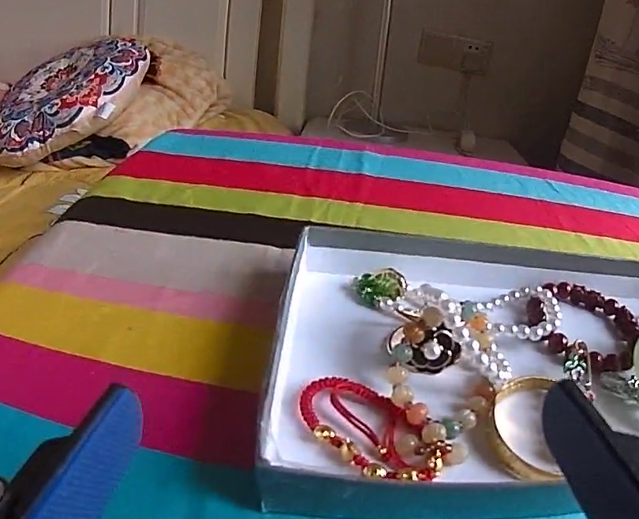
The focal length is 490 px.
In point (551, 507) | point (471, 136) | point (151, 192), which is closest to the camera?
point (551, 507)

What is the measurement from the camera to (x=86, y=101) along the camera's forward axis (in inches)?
29.12

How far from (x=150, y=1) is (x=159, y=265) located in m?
1.021

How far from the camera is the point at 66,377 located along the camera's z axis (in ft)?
0.701

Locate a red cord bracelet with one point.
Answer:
(367, 427)

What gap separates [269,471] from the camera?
14.9cm

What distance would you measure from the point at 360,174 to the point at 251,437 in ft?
1.028

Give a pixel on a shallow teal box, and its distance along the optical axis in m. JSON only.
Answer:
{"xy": [423, 493], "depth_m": 0.150}

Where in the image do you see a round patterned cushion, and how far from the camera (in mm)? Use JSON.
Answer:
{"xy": [68, 102], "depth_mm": 739}

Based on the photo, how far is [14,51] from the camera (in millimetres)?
1106

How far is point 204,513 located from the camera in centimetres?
16.4

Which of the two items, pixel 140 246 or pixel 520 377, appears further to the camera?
pixel 140 246

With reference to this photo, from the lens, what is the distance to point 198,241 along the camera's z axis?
334 millimetres

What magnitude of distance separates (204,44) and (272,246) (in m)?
0.944

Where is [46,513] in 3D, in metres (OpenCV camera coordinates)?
(-0.046, 0.043, 0.064)

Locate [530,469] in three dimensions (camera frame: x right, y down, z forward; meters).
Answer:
(0.088, 0.089, 0.177)

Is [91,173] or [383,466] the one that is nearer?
[383,466]

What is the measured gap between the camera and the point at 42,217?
0.675 meters

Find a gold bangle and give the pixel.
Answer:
[525,429]

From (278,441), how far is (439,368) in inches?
3.46

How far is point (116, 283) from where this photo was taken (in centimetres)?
28.4

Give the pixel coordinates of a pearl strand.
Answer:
[510,311]
